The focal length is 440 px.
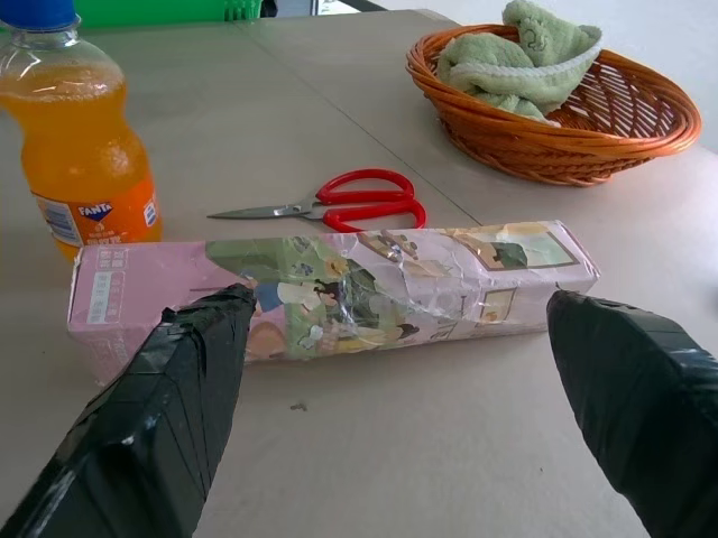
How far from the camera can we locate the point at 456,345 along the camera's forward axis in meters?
0.253

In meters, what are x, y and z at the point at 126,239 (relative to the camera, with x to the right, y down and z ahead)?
(-0.125, -0.016, 0.241)

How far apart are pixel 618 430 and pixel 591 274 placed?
0.605 feet

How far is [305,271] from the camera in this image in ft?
0.692

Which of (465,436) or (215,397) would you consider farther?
(465,436)

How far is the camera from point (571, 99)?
45.2 centimetres

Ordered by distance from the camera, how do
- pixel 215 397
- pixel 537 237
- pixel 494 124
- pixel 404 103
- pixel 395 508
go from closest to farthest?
1. pixel 215 397
2. pixel 395 508
3. pixel 537 237
4. pixel 494 124
5. pixel 404 103

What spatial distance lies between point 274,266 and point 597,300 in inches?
5.99

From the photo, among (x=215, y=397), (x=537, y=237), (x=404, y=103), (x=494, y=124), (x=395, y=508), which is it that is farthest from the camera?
(x=404, y=103)

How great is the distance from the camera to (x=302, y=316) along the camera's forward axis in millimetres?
199

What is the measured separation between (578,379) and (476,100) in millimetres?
285

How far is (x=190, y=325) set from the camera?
7.4 centimetres

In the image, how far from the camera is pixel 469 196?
1.178 feet

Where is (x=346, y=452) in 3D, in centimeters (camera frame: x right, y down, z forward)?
(-0.4, 8.5, 20.3)

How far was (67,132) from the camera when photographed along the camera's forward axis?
20.1cm

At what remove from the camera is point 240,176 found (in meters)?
0.346

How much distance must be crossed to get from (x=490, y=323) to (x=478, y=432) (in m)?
0.055

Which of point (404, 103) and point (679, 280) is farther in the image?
point (404, 103)

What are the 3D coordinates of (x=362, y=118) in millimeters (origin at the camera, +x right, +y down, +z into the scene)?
(8, -148, 436)

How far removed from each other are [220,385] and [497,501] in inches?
6.53

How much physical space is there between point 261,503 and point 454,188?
27.3cm

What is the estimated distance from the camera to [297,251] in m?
0.219

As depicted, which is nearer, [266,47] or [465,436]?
[465,436]
